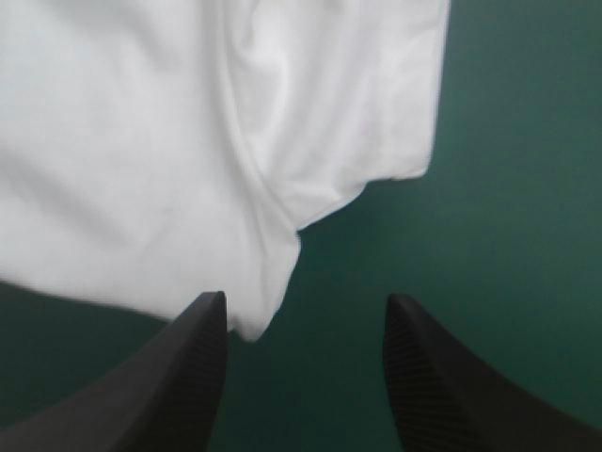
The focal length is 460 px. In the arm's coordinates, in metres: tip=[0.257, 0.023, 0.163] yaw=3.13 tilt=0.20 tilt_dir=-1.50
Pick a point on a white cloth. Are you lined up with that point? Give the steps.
White cloth: pixel (179, 134)
Going straight down, the gripper lands at: (306, 244)
Error right in the image ~ -0.056 m
Error up in the image ~ 0.048 m
Image right, in the arm's axes = (cos(yaw), sin(yaw)) = (cos(3.13), sin(3.13)) = (-1.000, 0.012)
Image up, in the arm's axes = (-sin(yaw), cos(yaw)) = (-0.012, -1.000)
Move = error right * image right + error up * image up = -0.056 * (-1.000, 0.012) + 0.048 * (-0.012, -1.000) = (0.055, -0.049) m
Goal = tip + move = (0.257, 0.023) + (0.055, -0.049) = (0.312, -0.026) m
Distance to move = sqrt(0.055**2 + (-0.049)**2) = 0.074 m
Lined up (within 0.02 m)? 0.074 >= 0.02, so no
